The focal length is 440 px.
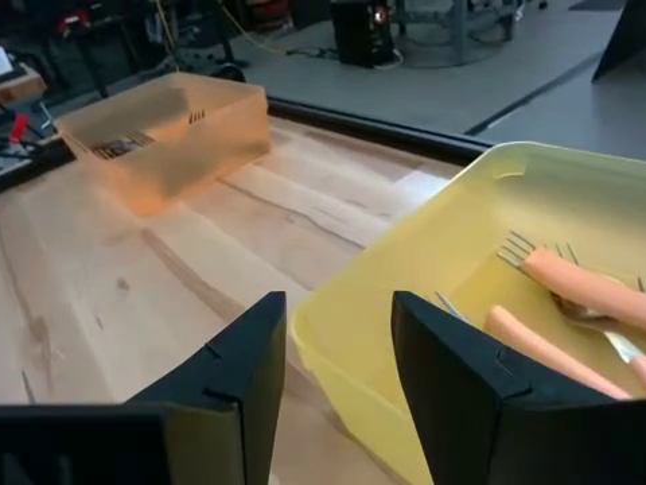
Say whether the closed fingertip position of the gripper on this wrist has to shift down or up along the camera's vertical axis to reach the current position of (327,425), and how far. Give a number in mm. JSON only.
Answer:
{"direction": "down", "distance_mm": 71}

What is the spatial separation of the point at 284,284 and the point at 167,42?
5.087 metres

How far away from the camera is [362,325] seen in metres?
0.215

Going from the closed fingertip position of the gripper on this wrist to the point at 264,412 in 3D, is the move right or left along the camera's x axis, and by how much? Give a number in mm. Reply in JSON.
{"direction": "left", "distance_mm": 17}

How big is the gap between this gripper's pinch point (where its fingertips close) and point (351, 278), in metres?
0.093

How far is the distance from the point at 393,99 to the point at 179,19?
3.029m

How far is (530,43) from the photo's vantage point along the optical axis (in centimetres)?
323.1

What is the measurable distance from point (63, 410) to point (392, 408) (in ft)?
0.398

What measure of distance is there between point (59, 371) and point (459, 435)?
0.290 metres

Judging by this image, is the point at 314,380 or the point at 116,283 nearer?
the point at 314,380

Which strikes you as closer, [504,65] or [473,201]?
[473,201]

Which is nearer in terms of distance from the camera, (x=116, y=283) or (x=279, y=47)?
(x=116, y=283)

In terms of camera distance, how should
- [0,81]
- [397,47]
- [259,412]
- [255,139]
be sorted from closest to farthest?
[259,412] < [255,139] < [0,81] < [397,47]

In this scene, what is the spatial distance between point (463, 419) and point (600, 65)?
3085 millimetres

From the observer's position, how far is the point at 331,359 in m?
0.206

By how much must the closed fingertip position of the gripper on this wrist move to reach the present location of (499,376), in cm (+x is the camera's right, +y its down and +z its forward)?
(1.9, 0.2, -4.3)

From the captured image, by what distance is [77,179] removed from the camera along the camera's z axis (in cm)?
55.5

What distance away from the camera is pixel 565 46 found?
3027 mm

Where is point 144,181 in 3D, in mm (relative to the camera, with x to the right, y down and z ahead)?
(-170, -58, 410)

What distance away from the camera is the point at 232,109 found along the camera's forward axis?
0.440m

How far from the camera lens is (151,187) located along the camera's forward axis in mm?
418

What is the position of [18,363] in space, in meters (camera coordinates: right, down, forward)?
(-0.212, 0.084, 0.295)

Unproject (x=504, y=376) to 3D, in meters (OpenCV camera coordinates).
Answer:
(0.027, 0.020, 0.066)

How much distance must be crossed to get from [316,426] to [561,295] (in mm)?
144

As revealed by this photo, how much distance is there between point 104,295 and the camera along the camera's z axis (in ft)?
1.107

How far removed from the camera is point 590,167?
0.777 feet

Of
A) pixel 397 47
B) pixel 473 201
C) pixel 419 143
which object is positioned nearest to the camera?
pixel 473 201
